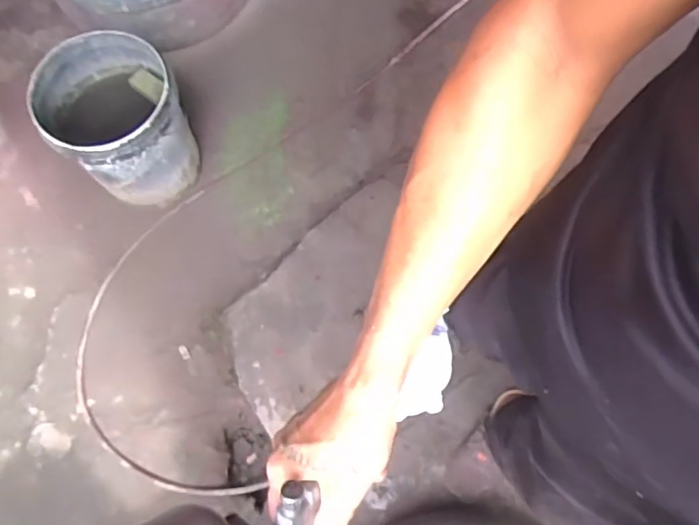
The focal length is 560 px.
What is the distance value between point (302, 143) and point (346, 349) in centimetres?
59.2

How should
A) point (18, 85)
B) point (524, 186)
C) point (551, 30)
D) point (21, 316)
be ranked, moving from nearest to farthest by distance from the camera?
point (551, 30) < point (524, 186) < point (21, 316) < point (18, 85)

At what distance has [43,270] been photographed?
4.711ft

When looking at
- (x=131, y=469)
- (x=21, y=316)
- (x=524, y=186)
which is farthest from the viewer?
(x=21, y=316)

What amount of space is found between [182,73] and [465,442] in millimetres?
1191

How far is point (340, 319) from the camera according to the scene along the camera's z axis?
132.9 cm

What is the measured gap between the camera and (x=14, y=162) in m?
1.547

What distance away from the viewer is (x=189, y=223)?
1.427 m

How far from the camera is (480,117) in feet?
1.020

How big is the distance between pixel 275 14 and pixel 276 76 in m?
0.220

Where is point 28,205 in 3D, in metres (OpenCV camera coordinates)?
(-0.849, -0.150, 1.467)

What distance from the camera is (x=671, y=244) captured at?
0.816 feet

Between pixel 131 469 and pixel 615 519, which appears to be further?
pixel 131 469

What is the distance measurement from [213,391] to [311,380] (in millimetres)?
250

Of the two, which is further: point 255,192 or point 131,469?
point 255,192

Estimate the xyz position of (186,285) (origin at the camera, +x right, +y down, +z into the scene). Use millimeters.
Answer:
(-411, 59, 1403)

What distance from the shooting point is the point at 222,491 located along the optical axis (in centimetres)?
126.8

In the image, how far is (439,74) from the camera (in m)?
1.661

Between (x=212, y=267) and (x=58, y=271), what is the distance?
0.402 metres

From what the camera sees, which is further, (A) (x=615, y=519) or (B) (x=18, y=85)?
(B) (x=18, y=85)

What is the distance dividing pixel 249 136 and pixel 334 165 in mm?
244

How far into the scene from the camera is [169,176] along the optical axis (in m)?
1.350

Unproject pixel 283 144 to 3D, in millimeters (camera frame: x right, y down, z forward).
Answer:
(-181, -323, 1525)
